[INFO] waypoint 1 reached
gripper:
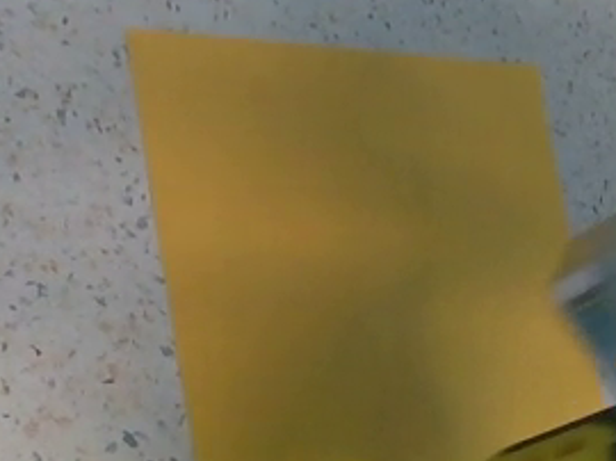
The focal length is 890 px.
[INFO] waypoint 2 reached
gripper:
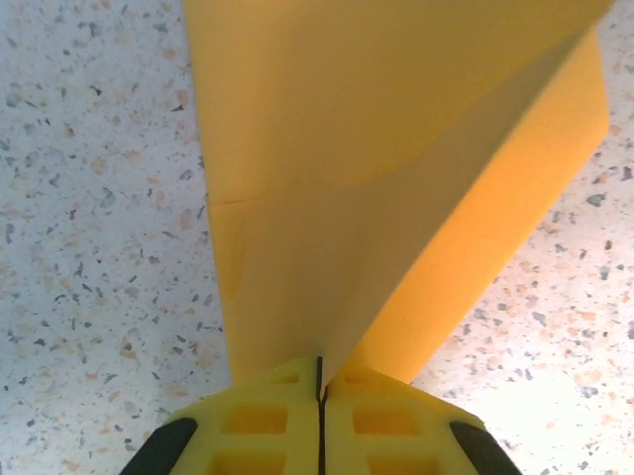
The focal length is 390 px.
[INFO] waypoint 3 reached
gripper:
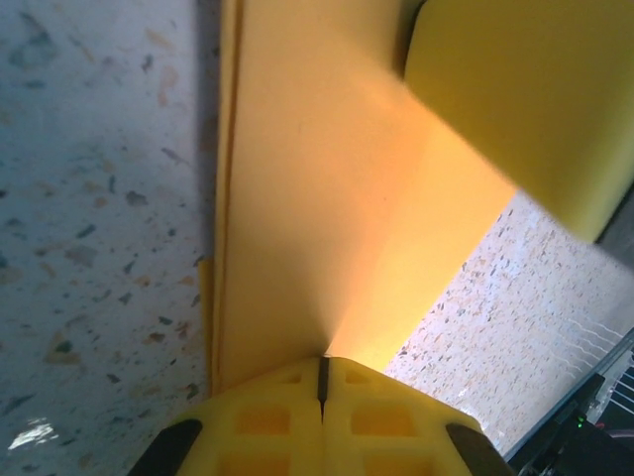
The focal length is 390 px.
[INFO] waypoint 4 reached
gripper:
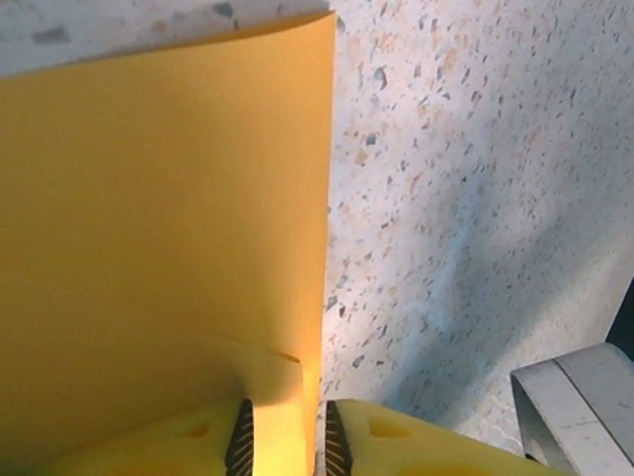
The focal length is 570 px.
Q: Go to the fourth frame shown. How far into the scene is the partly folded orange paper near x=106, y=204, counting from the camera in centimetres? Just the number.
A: 5.9
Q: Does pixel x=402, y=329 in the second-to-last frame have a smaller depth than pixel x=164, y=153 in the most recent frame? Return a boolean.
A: false
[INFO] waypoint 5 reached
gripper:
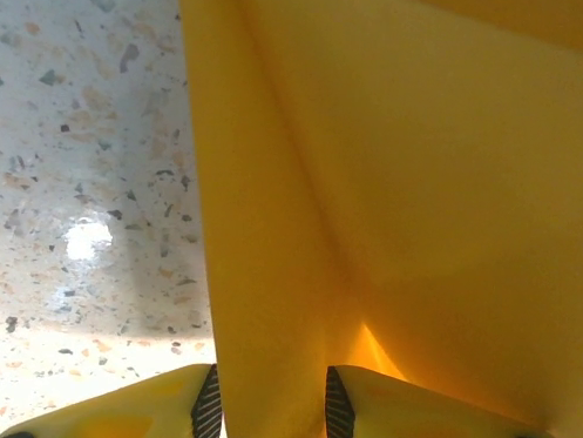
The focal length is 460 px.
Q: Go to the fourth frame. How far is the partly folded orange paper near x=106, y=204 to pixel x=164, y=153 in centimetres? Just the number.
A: 0.9
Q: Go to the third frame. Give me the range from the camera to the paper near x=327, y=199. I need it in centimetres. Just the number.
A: 7.3
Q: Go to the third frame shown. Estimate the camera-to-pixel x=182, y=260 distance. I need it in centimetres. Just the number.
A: 6.0
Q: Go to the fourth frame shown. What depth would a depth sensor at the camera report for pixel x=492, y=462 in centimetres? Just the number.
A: 7.1
